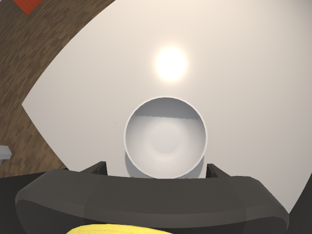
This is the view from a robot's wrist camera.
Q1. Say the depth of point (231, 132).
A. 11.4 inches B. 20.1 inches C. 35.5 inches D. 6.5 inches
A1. A. 11.4 inches

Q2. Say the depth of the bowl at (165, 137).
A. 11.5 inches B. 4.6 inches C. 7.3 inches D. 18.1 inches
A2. A. 11.5 inches

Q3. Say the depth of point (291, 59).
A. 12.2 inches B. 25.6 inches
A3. A. 12.2 inches

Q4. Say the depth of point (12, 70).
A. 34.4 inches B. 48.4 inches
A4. B. 48.4 inches

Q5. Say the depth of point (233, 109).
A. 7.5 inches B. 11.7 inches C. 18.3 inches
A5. B. 11.7 inches

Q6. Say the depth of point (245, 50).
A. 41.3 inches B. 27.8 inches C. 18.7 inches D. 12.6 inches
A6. D. 12.6 inches

